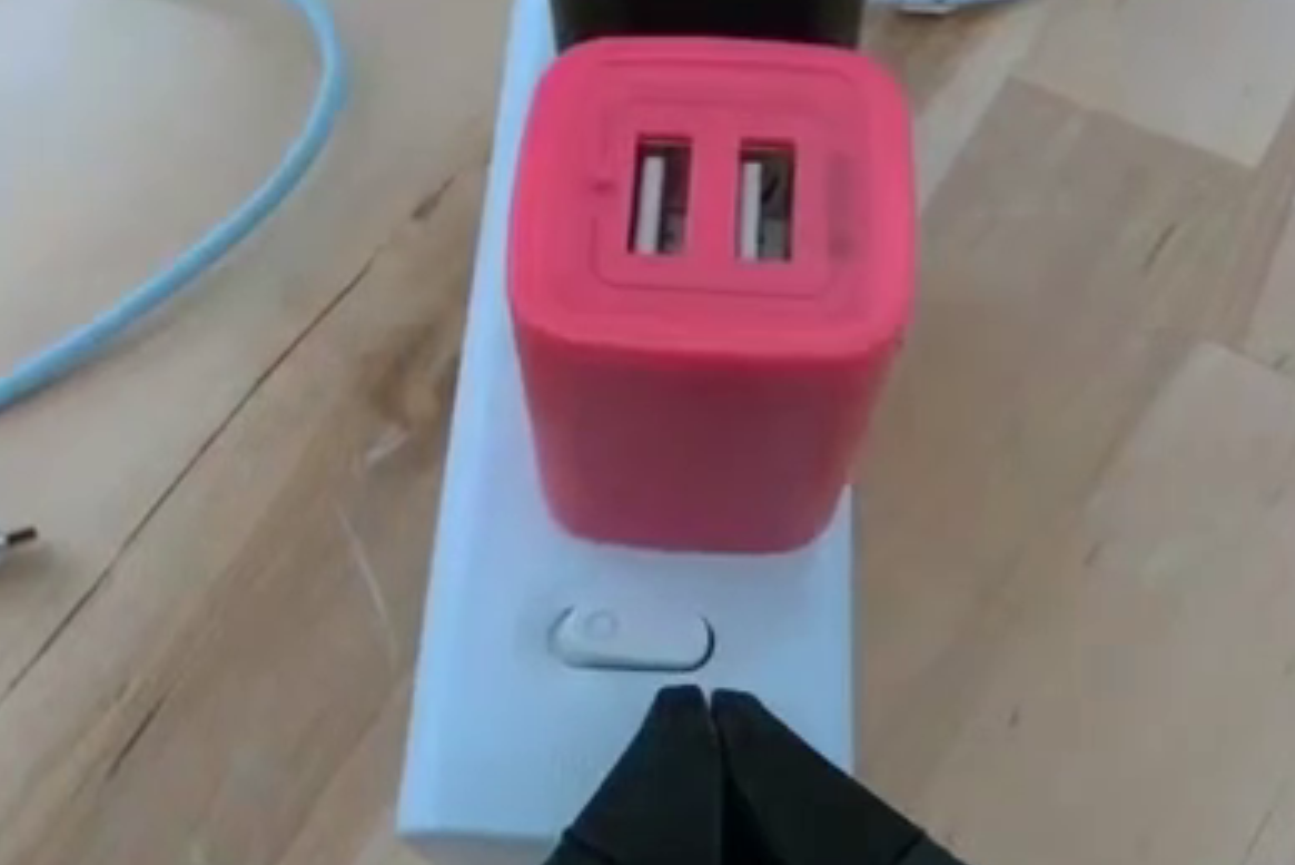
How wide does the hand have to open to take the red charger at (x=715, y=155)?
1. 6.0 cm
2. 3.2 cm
2
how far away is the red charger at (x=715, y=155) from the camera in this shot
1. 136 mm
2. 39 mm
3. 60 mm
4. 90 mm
4
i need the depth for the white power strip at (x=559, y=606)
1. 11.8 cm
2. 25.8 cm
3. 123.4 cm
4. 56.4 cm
1
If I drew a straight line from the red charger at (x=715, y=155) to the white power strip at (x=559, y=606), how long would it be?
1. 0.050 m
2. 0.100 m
1
